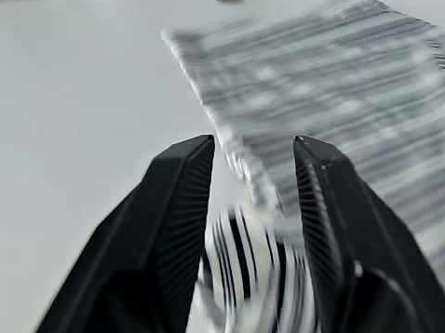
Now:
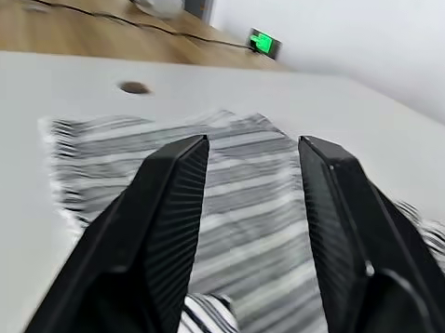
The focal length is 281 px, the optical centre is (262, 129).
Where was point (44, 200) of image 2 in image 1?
[190, 102]
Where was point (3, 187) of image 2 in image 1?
[153, 95]
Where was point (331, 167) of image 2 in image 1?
on the gripper
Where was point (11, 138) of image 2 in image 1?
[144, 56]
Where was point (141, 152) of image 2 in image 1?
[258, 53]
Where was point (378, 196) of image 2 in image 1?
on the gripper
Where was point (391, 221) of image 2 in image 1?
on the gripper
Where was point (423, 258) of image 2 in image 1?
on the gripper
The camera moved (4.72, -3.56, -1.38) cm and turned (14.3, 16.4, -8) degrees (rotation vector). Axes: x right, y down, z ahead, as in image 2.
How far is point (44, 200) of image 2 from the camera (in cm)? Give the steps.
Match in image 1: (190, 102)
Lens distortion: small
With the camera's turn undone = (190, 102) rotated by (-14.3, -16.4, 8) degrees = (94, 157)
Parallax in x = 94 - 44 = 50 px
Pixels from centre = 94 - 262 = -168 px
Depth = (focal length * move right - pixels from centre * move ahead) / parallax = (281 * 4.72 - (-168) * (-1.38)) / 50 = (1326.32 - 231.84) / 50 = 1094.48 / 50 = 21.9 cm
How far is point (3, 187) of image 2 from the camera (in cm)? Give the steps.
Match in image 1: (153, 95)
Lens distortion: small
With the camera's turn undone = (153, 95) rotated by (-14.3, -16.4, 8) degrees = (49, 142)
Parallax in x = 49 - 3 = 46 px
Pixels from centre = 49 - 262 = -213 px
Depth = (focal length * move right - pixels from centre * move ahead) / parallax = (281 * 4.72 - (-213) * (-1.38)) / 46 = (1326.32 - 293.94) / 46 = 1032.38 / 46 = 22.4 cm
